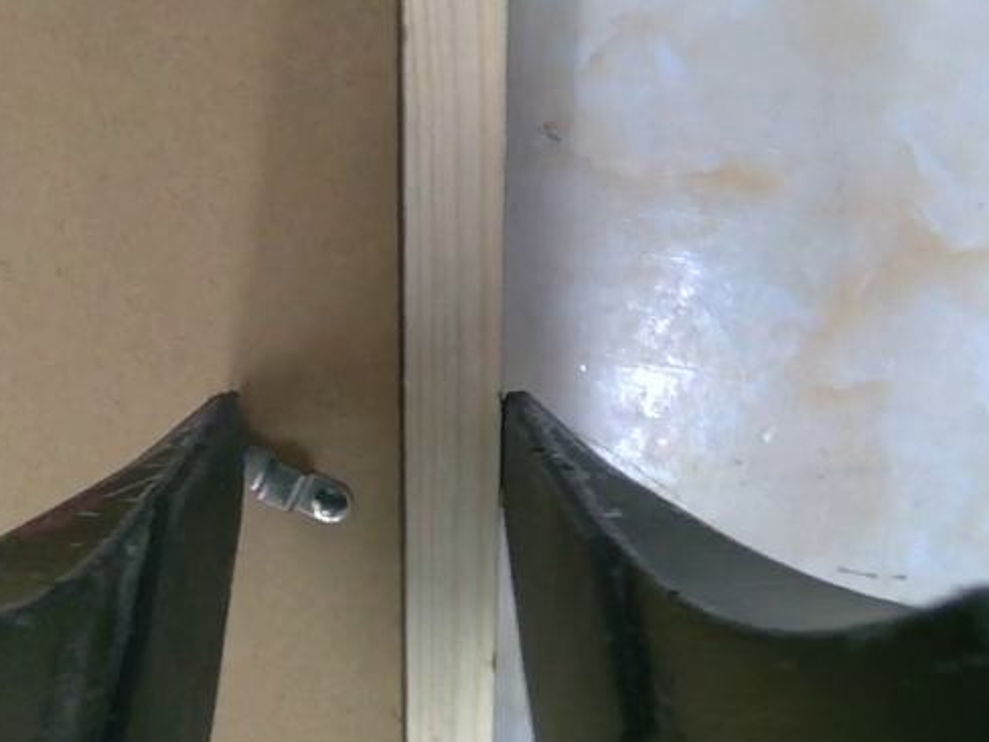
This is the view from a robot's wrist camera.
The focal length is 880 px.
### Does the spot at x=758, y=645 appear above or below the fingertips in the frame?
below

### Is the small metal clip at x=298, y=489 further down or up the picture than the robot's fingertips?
down

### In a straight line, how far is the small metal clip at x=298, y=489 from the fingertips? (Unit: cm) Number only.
2.4

